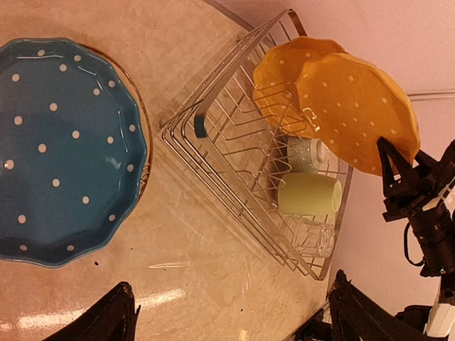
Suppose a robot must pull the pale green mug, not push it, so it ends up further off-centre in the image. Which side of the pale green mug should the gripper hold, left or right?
right

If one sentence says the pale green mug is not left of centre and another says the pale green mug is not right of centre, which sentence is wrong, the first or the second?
the second

